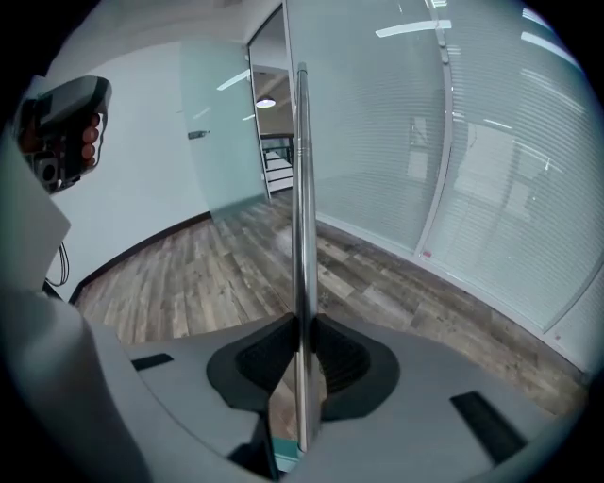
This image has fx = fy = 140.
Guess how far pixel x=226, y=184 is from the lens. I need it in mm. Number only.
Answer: 1486
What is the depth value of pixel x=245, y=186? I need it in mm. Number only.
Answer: 1656
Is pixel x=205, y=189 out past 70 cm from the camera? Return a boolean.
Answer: true
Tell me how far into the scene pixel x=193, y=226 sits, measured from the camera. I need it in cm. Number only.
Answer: 140.3
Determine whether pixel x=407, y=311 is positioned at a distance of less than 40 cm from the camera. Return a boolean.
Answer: false
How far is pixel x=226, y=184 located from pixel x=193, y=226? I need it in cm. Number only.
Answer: 63.2
